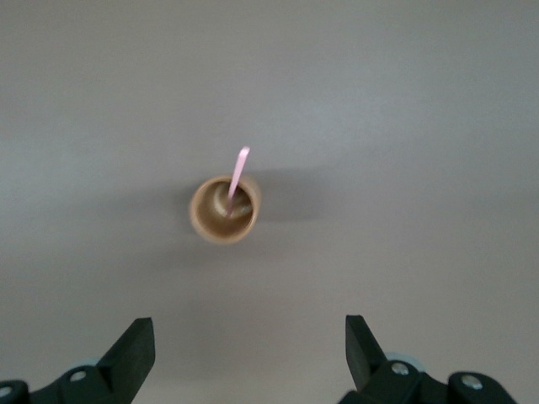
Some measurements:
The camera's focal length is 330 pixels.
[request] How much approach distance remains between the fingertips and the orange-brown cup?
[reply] 28.7 centimetres.
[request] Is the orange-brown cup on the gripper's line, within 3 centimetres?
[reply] No.
